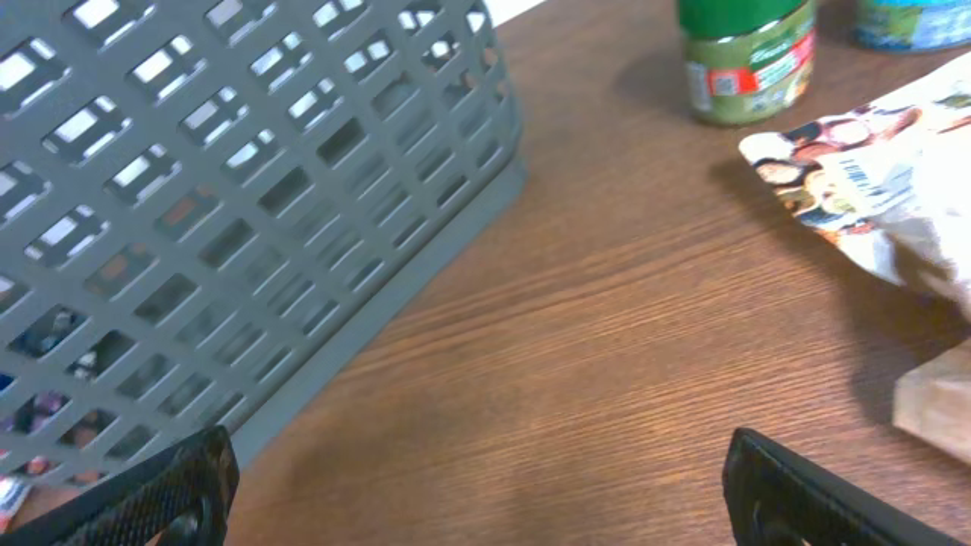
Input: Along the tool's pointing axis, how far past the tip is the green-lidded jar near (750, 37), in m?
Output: 0.210 meters
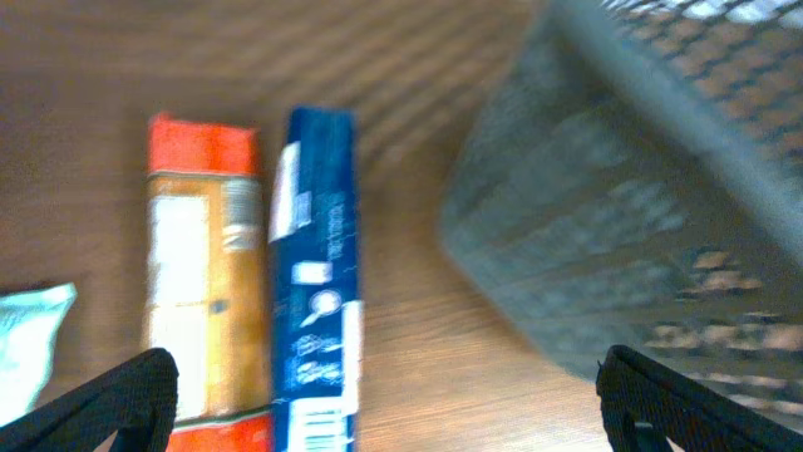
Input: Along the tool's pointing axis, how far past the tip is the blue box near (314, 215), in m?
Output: 0.201 meters
